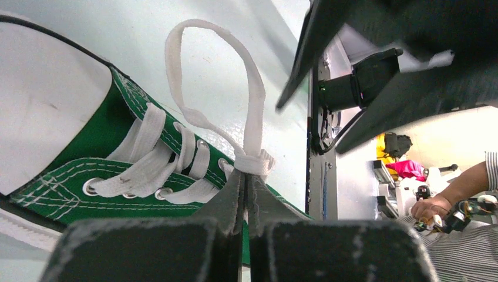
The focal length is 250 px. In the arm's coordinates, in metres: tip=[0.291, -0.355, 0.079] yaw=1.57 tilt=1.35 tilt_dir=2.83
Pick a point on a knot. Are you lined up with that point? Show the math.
Knot: at (256, 165)
Where the gripper would land if lowered vertically: (171, 182)
Error right in the picture: about -0.010 m, ignoring height (the point only appears right of the landing spot because of the viewpoint)
Error up in the picture: about -0.001 m
Picture right, in the arm's axes = (cos(yaw), sin(yaw)) = (cos(1.57), sin(1.57)) = (0.001, 1.000)
Picture up, in the arm's axes = (-sin(yaw), cos(yaw)) = (-1.000, 0.001)
Move = error right * picture right + error up * picture up = -0.010 * (0.001, 1.000) + (-0.001) * (-1.000, 0.001) = (0.001, -0.010) m
New position = tip + move = (0.291, -0.355) + (0.001, -0.010) = (0.292, -0.365) m
Distance to move = sqrt(0.001^2 + (-0.010)^2) = 0.010 m
Lined up (within 0.02 m)? 0.010 < 0.02, so yes
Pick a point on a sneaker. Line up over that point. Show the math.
Sneaker: at (103, 158)
Where the gripper would land if lowered vertically: (171, 182)
Error right in the picture: about -0.069 m
Error up in the picture: about -0.002 m
Picture right, in the arm's axes = (cos(yaw), sin(yaw)) = (cos(1.57), sin(1.57)) = (0.001, 1.000)
Picture up, in the arm's axes = (-sin(yaw), cos(yaw)) = (-1.000, 0.001)
Move = error right * picture right + error up * picture up = -0.069 * (0.001, 1.000) + (-0.002) * (-1.000, 0.001) = (0.002, -0.069) m
New position = tip + move = (0.291, -0.355) + (0.002, -0.069) = (0.293, -0.424) m
Distance to move = sqrt(0.002^2 + (-0.069)^2) = 0.069 m
Lined up to begin with (within 0.02 m)? 0.069 >= 0.02, so no
